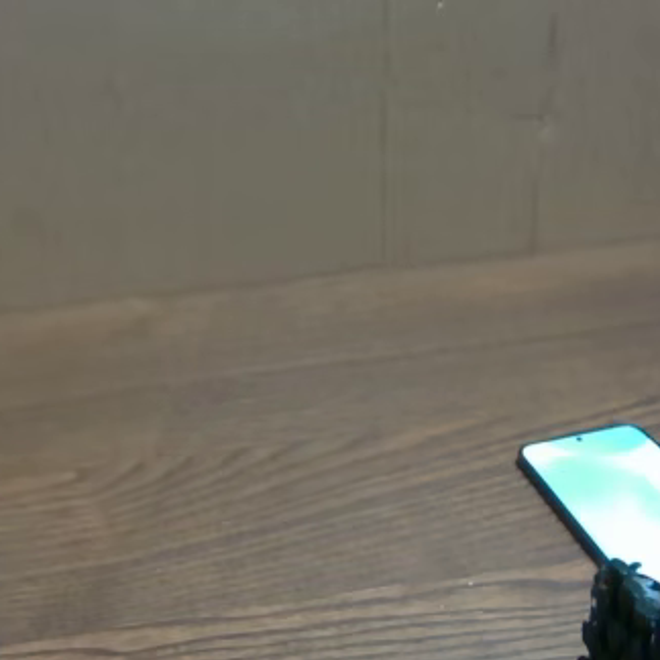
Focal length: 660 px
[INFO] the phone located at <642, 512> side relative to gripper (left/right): right
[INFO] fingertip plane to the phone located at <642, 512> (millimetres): 185
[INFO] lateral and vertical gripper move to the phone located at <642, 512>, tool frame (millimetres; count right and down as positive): [172, 131]
